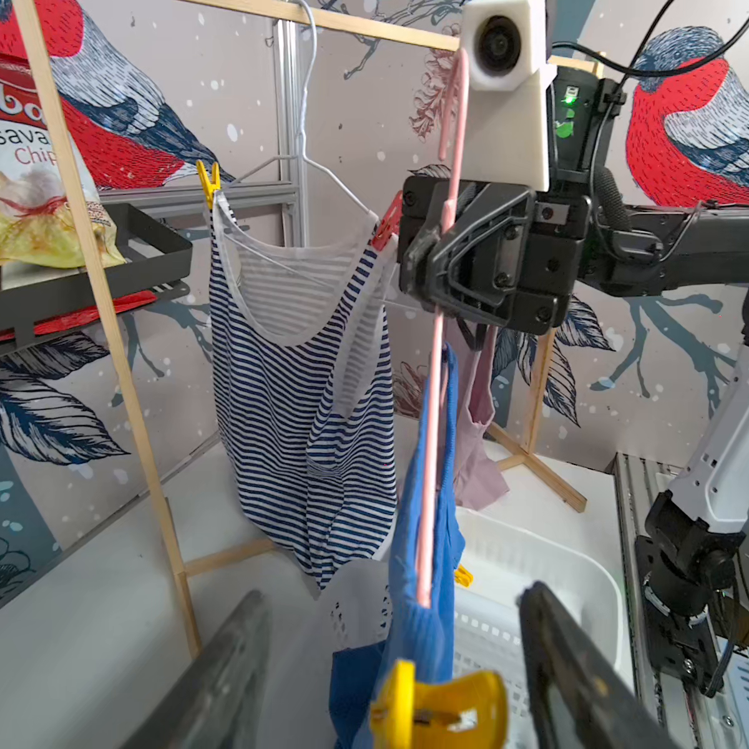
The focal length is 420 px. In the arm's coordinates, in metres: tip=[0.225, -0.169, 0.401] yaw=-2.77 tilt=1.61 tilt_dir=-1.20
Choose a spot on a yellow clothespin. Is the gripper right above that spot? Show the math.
Yellow clothespin: pixel (422, 716)
Spot straight below the gripper: (388, 681)
Error right in the picture ≈ 0.007 m
Error up in the picture ≈ -0.013 m
Picture right, in the arm's axes = (cos(yaw), sin(yaw)) = (cos(-2.77), sin(-2.77)) = (-0.932, -0.363)
Picture up, in the arm's axes = (-sin(yaw), cos(yaw)) = (0.363, -0.932)
Move = error right × picture right + error up × picture up = 0.007 × (-0.932, -0.363) + (-0.013) × (0.363, -0.932) = (-0.011, 0.010) m
New position = tip + move = (0.225, -0.169) + (-0.011, 0.010) = (0.214, -0.159) m
Length of the move = √((-0.011)² + 0.010²) = 0.015 m
Lined up (within 0.02 m)? 0.015 < 0.02, so yes
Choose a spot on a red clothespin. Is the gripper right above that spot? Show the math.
Red clothespin: pixel (386, 227)
Spot straight below the gripper: (388, 681)
Error right in the picture ≈ -0.004 m
Error up in the picture ≈ 0.329 m
Picture right, in the arm's axes = (cos(yaw), sin(yaw)) = (cos(-2.77), sin(-2.77)) = (-0.932, -0.363)
Picture up, in the arm's axes = (-sin(yaw), cos(yaw)) = (0.363, -0.932)
Move = error right × picture right + error up × picture up = -0.004 × (-0.932, -0.363) + 0.329 × (0.363, -0.932) = (0.123, -0.305) m
New position = tip + move = (0.225, -0.169) + (0.123, -0.305) = (0.348, -0.474) m
Length of the move = √(0.123² + (-0.305)²) = 0.329 m
Lined up (within 0.02 m)? 0.329 ≥ 0.02, so no
